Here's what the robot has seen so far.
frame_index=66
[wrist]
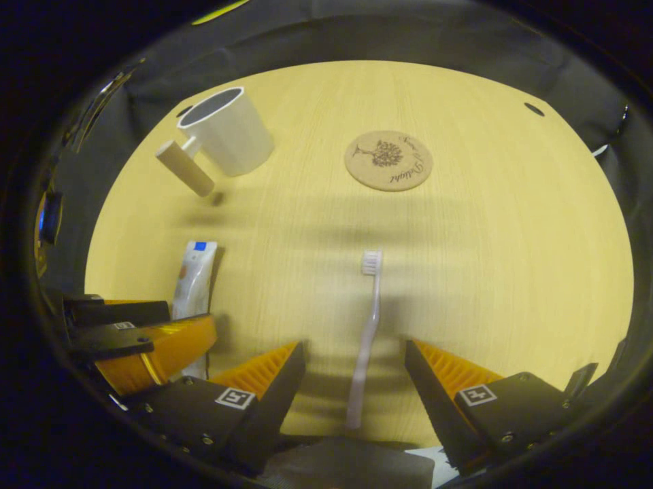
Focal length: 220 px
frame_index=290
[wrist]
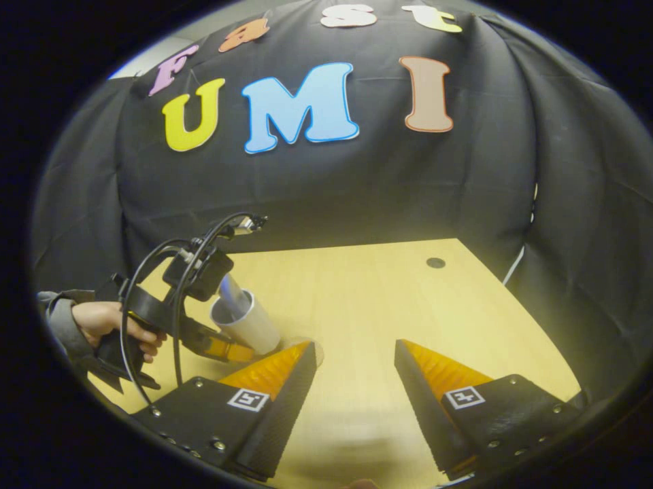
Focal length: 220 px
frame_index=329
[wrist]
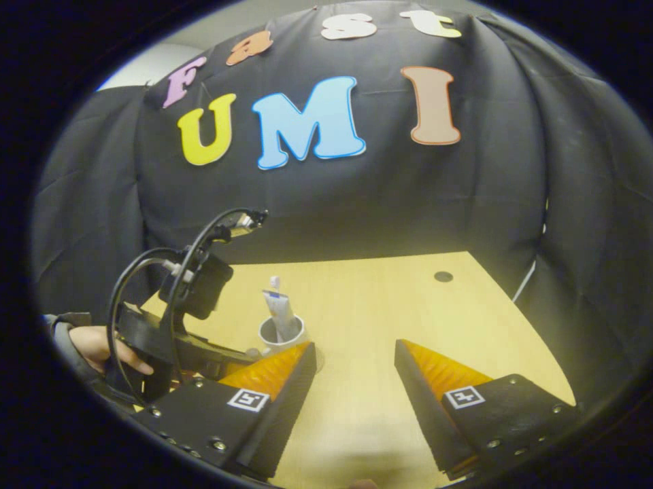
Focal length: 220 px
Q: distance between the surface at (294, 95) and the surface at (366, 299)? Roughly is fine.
0.71 m

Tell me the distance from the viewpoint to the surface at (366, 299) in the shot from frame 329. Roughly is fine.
0.50 m

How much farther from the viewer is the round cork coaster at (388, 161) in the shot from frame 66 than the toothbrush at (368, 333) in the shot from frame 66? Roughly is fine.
0.05 m

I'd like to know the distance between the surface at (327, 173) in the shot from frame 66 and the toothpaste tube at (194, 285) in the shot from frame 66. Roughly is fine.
0.17 m

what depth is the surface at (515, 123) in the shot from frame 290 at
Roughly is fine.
0.35 m

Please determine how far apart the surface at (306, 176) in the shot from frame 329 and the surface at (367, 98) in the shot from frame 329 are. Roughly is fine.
0.33 m

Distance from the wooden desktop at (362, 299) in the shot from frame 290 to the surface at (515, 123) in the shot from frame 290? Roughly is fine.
0.73 m

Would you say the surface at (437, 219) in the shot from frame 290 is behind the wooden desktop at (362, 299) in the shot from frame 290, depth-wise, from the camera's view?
yes

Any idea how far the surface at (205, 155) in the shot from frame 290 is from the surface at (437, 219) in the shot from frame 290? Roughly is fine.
0.82 m

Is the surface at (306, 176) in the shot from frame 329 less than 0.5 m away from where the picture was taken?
no

